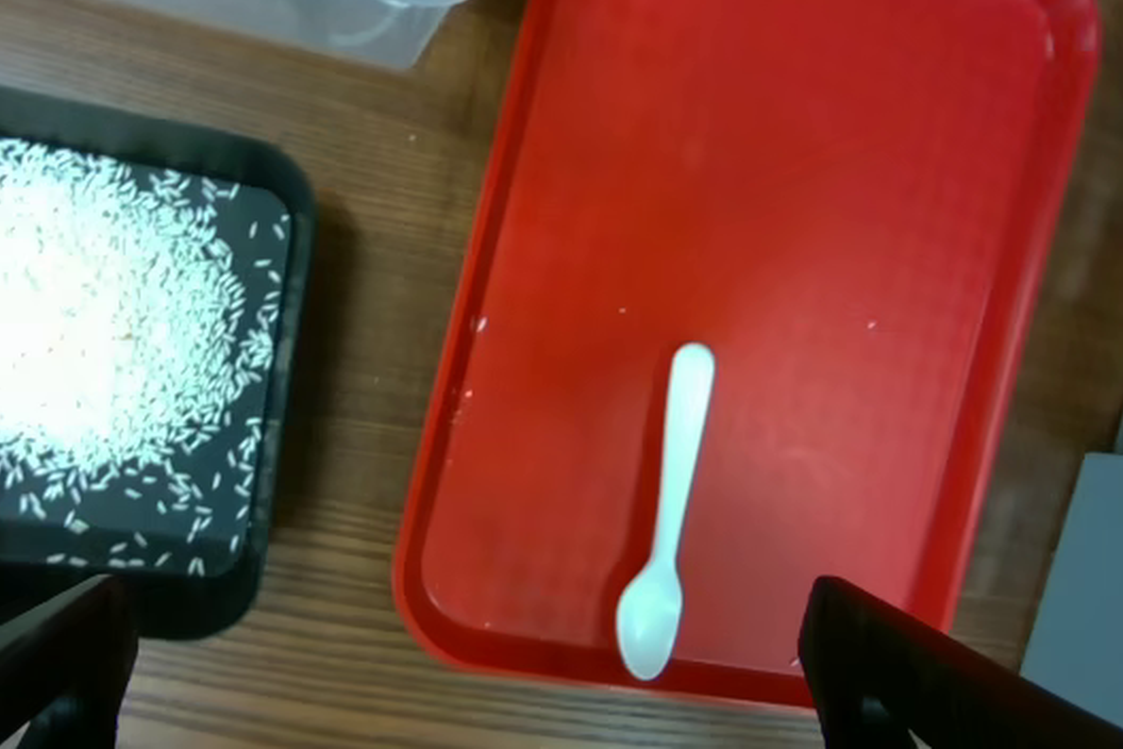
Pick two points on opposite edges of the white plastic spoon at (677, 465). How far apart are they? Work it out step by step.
True span ≈ 16.4 cm
Endpoints: (636, 676), (702, 344)
Apparent span = √((702 − 636)² + (676 − 344)²) = 338 px
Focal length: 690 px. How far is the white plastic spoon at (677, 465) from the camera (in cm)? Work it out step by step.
Distance from the camera = focal length × true span ÷ apparent span = 690 × 16.4 ÷ 338 = 33.5 cm
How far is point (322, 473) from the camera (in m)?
0.30
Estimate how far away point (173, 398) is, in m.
0.28
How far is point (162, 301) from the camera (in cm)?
27.8
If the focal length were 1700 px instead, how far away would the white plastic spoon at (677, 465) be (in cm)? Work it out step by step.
Distance from the camera = focal length × true span ÷ apparent span = 1700 × 16.4 ÷ 338 = 82.5 cm
